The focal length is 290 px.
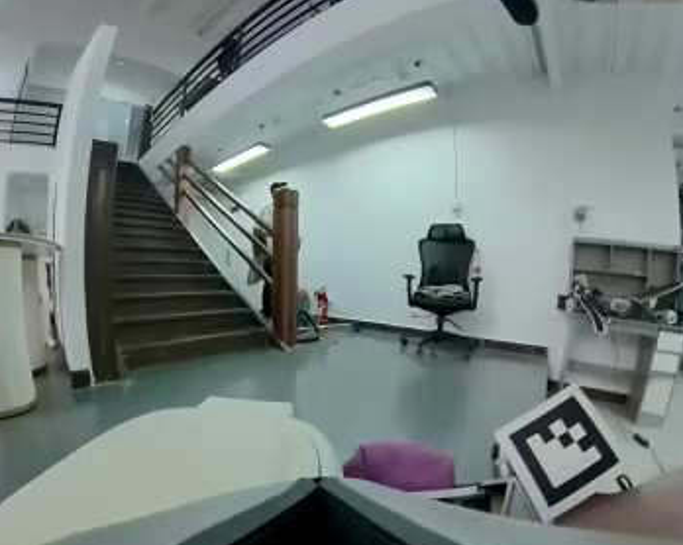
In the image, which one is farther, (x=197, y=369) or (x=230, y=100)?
(x=230, y=100)

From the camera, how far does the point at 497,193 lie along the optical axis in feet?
8.359

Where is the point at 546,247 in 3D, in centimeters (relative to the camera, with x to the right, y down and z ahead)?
(170.8, -26.2, 228.1)

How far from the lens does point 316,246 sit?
12.338 feet

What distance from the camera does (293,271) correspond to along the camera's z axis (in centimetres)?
234.6

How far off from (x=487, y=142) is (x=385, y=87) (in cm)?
113.5

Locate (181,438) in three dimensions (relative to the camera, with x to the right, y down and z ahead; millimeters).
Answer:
(-137, 138, 206)

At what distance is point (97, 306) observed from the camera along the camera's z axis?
1.235 metres

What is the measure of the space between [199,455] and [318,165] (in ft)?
12.873

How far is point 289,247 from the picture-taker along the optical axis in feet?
7.594

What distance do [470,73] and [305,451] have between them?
3.342 metres

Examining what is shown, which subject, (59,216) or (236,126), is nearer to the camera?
(59,216)

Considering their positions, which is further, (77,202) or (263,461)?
(77,202)

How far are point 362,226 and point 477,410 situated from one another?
2517 millimetres

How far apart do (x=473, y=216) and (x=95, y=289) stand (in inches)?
114.03

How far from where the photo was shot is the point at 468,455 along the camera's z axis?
2.637ft

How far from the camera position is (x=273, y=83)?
2558mm

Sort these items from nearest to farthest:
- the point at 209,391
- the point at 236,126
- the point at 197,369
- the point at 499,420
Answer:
the point at 499,420, the point at 209,391, the point at 197,369, the point at 236,126

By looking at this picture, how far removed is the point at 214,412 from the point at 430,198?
2.981m

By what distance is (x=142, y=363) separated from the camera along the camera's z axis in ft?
4.970

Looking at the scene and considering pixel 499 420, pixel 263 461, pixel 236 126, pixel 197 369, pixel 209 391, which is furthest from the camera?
pixel 236 126

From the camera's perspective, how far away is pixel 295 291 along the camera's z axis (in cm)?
234.9

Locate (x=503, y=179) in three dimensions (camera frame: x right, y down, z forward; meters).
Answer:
(1.426, -0.865, 2.517)
